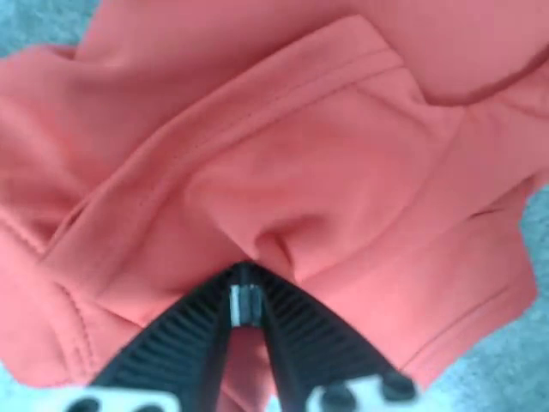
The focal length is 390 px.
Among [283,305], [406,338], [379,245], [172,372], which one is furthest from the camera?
[406,338]

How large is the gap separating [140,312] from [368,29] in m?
0.111

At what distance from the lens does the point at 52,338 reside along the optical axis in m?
0.135

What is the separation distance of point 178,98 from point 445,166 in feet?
0.282

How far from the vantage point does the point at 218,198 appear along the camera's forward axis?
119 millimetres

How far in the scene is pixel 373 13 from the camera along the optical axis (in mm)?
108

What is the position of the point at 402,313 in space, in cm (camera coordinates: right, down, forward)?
(5.0, 4.1, 15.1)

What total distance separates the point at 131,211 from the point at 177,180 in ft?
0.054

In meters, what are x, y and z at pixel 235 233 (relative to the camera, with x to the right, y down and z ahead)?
(-0.012, 0.009, 0.123)

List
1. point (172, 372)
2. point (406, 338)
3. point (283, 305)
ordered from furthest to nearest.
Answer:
point (406, 338) > point (283, 305) > point (172, 372)

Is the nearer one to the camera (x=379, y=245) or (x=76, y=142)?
(x=76, y=142)

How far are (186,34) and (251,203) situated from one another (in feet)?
0.166

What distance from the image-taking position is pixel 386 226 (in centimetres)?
13.1

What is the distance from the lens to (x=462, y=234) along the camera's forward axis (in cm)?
13.8

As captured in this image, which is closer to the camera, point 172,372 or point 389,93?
point 172,372

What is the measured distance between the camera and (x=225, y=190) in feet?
0.388

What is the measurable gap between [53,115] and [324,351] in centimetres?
9.4

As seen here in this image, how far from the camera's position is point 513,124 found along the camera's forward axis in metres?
0.121

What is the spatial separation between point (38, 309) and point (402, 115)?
0.438 feet

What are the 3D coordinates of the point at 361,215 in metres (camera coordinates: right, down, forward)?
(0.029, 0.003, 0.127)

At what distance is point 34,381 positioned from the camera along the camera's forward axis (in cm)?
14.2

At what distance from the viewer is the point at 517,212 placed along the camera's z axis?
0.135 meters

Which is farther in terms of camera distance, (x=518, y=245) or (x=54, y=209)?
(x=518, y=245)
